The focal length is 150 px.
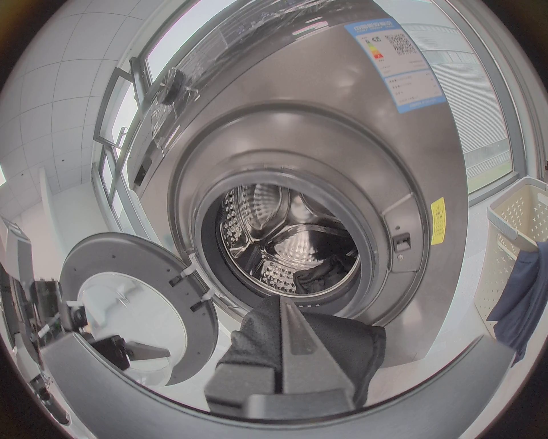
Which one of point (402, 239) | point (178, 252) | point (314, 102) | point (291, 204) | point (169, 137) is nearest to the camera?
point (314, 102)

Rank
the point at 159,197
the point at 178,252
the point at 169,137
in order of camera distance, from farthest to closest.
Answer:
the point at 178,252 → the point at 159,197 → the point at 169,137

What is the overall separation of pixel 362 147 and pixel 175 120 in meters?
0.25

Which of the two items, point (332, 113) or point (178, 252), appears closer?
point (332, 113)

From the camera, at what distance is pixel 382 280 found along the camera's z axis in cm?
16.9

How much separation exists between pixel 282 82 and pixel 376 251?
213 millimetres

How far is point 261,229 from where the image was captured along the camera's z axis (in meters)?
0.57

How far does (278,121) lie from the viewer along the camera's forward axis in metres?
0.14

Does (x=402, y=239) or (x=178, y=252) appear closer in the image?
(x=402, y=239)

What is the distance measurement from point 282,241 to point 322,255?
0.17m

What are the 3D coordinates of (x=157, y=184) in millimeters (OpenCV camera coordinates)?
(-232, -70, 245)

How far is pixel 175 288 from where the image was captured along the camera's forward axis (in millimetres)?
263

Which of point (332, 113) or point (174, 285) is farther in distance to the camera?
point (174, 285)

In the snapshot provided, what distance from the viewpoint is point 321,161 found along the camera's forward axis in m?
0.15

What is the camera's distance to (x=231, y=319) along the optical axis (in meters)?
0.35

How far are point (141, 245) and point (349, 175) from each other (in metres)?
0.38

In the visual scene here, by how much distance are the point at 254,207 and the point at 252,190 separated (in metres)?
0.06

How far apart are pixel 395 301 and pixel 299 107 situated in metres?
0.30

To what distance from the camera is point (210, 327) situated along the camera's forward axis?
0.954ft

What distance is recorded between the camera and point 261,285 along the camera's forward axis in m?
0.37

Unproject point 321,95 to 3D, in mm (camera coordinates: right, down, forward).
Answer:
(45, -118, 112)

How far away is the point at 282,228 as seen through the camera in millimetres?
527

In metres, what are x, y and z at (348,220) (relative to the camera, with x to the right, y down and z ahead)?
(0.082, 0.001, 0.154)
